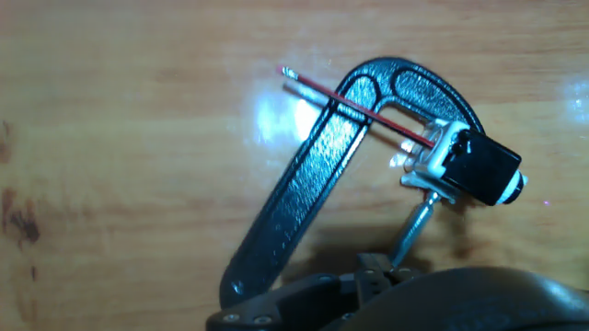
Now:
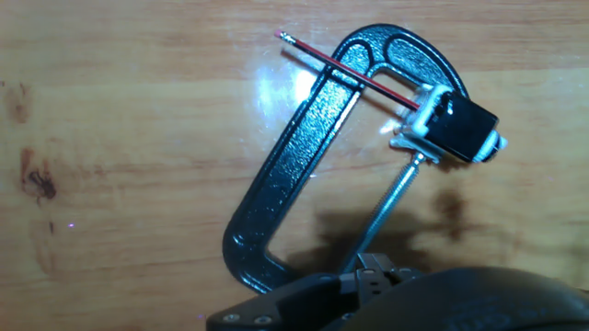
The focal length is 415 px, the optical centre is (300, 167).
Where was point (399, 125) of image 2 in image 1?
[411, 162]
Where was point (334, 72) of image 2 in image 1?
[339, 106]
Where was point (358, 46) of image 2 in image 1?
[364, 80]
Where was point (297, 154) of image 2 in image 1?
[301, 194]
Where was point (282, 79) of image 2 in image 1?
[284, 114]
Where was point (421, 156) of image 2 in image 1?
[435, 196]
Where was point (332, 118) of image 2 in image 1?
[338, 155]
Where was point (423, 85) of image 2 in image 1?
[436, 121]
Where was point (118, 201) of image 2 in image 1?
[107, 246]
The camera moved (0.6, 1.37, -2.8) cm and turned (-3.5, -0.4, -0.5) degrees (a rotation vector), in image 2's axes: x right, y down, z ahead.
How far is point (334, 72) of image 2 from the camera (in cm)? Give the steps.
Match in image 1: (339, 106)
Lens distortion: small
Without the rotation = (339, 106) rotated by (3.5, 0.4, 0.5) degrees = (343, 80)
Disparity in x = 343 - 334 = 9 px, too small to triangulate
Depth ≈ 40.5 cm
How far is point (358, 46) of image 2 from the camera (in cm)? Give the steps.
Match in image 1: (364, 80)
Lens distortion: small
Without the rotation = (364, 80) rotated by (3.5, 0.4, 0.5) degrees = (369, 54)
Disparity in x = 369 - 358 = 11 px
Pixels from centre = 369 - 300 = 69 px
Depth = (focal length · move right - pixels from centre · move ahead) / disparity = (415 · 0.6 - 69 · (-2.8)) / 11 = (249 - (-193.2)) / 11 = 442.2 / 11 = 40.2 cm
